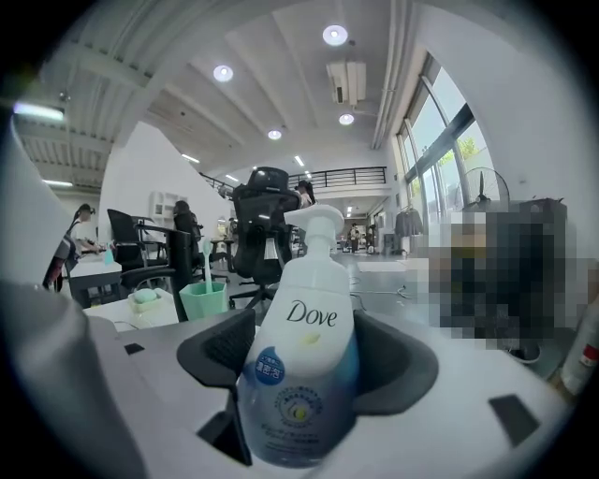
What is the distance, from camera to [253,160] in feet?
22.771

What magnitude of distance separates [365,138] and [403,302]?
7.679 meters

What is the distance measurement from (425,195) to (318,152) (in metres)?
5.359

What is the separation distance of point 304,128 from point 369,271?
283.06 inches

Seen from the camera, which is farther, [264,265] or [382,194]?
[382,194]

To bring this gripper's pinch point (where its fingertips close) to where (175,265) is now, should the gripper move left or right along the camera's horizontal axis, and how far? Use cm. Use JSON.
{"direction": "left", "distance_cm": 21.0}

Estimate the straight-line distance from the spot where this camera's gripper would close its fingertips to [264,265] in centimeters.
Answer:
99.4

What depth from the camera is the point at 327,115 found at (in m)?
4.954

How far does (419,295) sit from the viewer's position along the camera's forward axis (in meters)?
1.377

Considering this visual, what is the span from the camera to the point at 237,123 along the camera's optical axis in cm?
505.8

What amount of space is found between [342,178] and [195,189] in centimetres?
622.5

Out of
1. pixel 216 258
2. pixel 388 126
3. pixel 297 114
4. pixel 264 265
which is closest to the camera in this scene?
pixel 264 265

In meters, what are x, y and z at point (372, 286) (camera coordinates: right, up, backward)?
(0.969, -0.588, -1.816)

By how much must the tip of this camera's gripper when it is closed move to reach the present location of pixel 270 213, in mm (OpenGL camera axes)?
(-251, 292, -973)

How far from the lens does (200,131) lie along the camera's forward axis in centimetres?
481.3

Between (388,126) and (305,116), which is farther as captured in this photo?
(305,116)

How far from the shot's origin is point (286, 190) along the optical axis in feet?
3.617

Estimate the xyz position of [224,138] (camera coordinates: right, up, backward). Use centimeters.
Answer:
(-400.6, 536.7, -570.1)

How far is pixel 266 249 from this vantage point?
1.046 metres

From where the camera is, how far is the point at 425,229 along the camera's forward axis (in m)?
3.549

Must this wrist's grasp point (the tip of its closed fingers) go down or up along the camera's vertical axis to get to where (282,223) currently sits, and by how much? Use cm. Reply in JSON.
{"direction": "up", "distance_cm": 22.6}

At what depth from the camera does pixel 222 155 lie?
267.71 inches

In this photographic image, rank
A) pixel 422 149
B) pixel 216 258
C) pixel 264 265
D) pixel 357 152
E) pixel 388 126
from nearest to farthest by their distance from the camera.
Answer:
pixel 264 265 → pixel 216 258 → pixel 422 149 → pixel 388 126 → pixel 357 152

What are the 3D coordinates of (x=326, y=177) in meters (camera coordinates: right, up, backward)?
(1.156, 3.356, -6.660)

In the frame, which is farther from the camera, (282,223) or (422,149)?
(422,149)

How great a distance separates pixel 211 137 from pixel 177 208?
22.872 feet

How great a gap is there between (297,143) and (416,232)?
21.890ft
